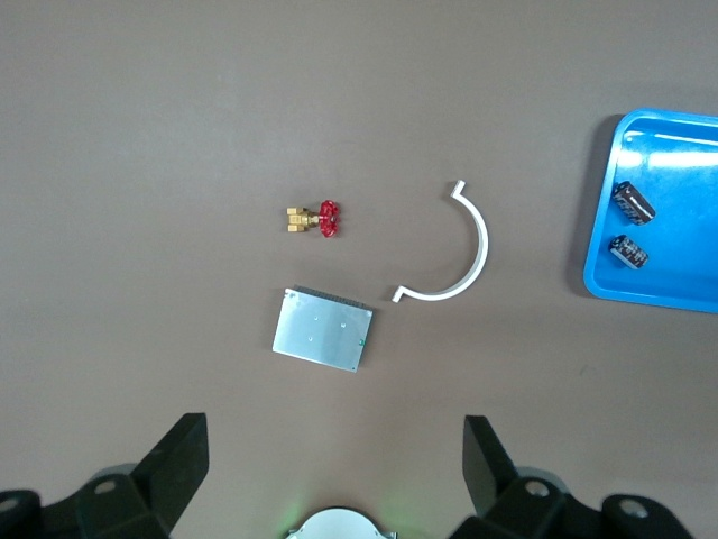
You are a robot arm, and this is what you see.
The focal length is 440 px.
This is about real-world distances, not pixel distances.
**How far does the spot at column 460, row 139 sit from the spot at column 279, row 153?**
approx. 26.0 cm

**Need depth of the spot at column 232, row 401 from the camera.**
approx. 70.1 cm

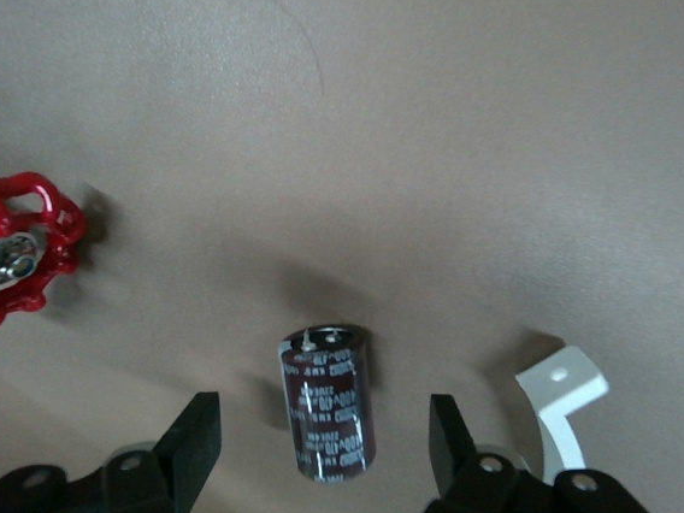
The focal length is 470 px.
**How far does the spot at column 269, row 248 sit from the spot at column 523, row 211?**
approx. 9.2 cm

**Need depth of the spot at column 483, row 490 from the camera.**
approx. 10.1 cm

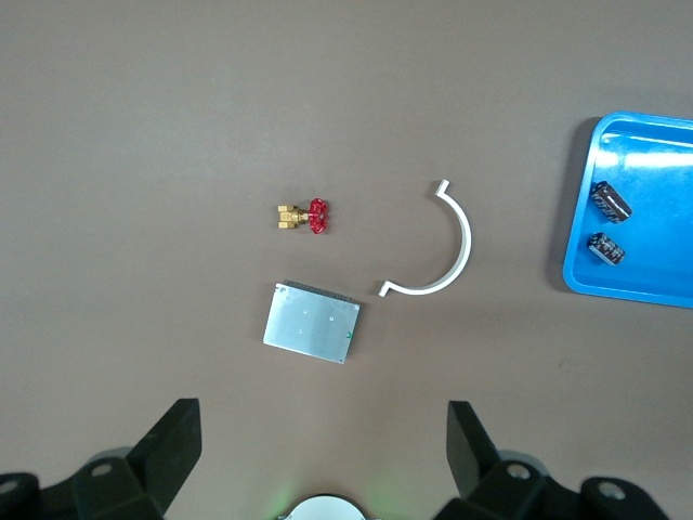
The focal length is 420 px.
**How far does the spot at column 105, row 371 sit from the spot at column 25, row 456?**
approx. 22.5 cm

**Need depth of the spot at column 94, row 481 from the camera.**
approx. 10.2 cm

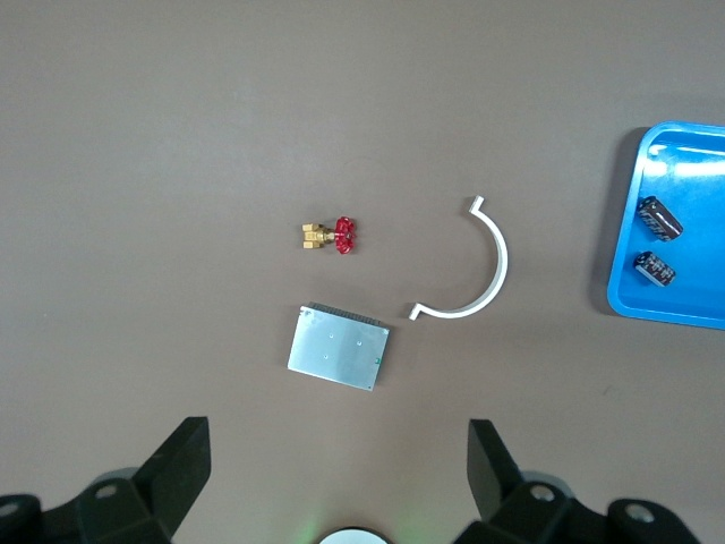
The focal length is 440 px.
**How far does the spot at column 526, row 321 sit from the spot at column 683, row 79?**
approx. 38.4 cm

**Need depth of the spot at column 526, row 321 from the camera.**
approx. 64.8 cm

